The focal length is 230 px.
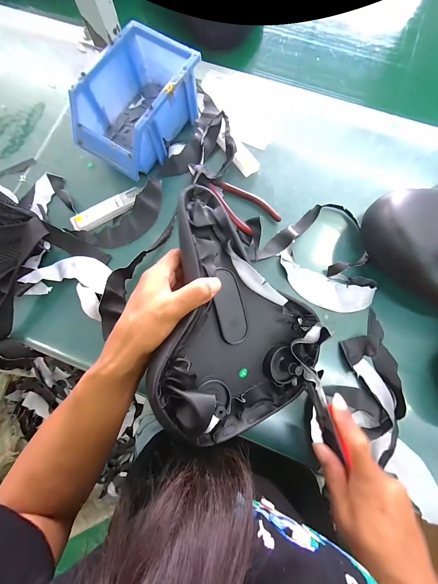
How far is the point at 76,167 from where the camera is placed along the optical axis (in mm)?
370

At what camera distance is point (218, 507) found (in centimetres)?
15.4

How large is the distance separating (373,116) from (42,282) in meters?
0.57

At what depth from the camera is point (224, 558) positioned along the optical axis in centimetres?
13.5

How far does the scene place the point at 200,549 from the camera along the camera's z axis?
0.13 m

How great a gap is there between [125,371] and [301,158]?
387mm

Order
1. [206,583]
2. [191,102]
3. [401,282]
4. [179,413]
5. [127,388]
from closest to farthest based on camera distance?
[206,583], [179,413], [127,388], [401,282], [191,102]

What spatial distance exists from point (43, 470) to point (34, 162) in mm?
428

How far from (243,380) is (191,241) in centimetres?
15.2

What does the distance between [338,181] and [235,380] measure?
0.34m

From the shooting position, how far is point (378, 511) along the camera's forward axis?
0.18 m

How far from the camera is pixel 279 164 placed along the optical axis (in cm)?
35.6

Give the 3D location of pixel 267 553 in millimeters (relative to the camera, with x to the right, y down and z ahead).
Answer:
(31, 166, 147)

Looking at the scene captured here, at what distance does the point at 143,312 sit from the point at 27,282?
9.06 inches

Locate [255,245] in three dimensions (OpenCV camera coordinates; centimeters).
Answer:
(5.2, -6.5, 32.7)

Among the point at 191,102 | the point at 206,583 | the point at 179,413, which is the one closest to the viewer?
the point at 206,583

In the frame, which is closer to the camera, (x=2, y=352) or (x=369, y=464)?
(x=369, y=464)

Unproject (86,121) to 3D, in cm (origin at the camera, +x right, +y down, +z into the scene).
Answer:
(-19.3, -24.8, 33.7)

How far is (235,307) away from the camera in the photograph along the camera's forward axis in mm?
232

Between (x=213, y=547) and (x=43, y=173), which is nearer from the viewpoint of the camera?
(x=213, y=547)

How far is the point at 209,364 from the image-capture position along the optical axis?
0.744 feet

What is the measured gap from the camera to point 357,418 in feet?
0.94

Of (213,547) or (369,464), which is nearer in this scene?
(213,547)
